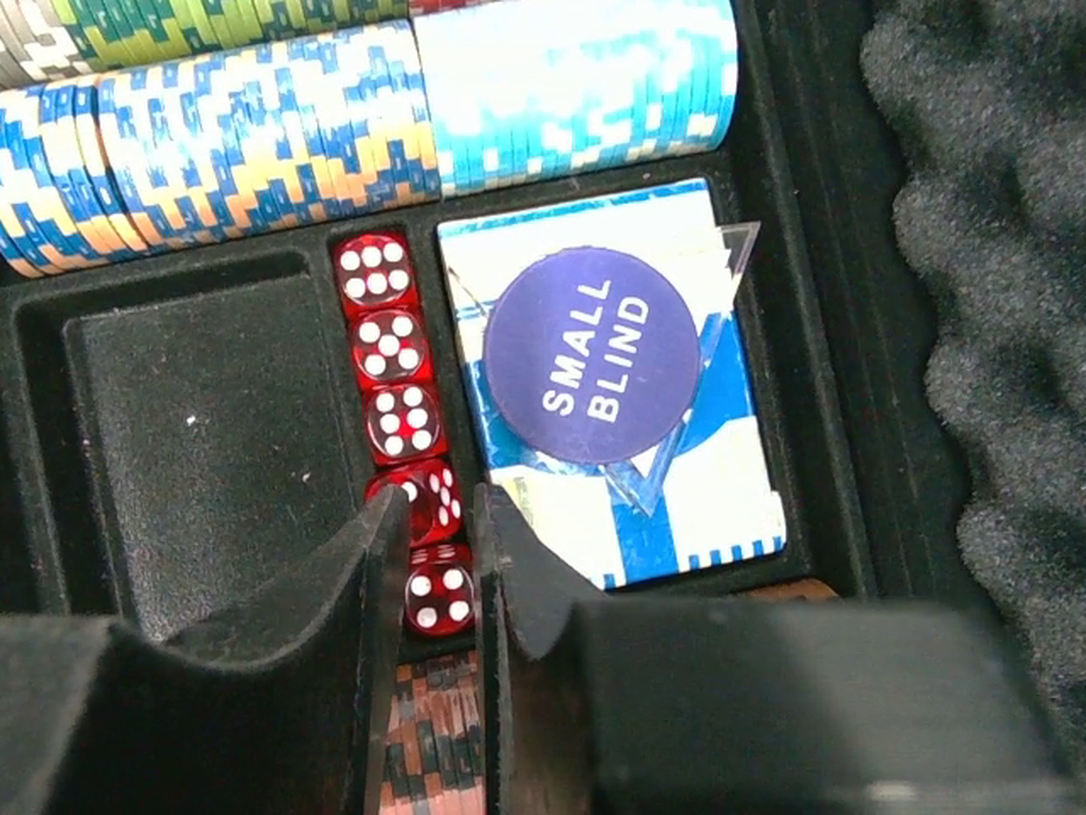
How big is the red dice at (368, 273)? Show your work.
True size ≈ 1.7 cm
Edge pixels: (338, 279), (412, 265)
Size in the image = √((412 − 338)² + (279 − 265)²) = 75 px
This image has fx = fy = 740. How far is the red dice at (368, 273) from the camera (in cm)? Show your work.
Depth = focal length × true size / size in the image = 740 × 1.7 / 75 = 16.8 cm
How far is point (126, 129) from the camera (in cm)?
14.9
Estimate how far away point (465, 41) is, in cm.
15.3
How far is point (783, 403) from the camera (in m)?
0.17
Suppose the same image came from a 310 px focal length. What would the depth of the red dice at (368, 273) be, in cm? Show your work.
Depth = focal length × true size / size in the image = 310 × 1.7 / 75 = 7.0 cm
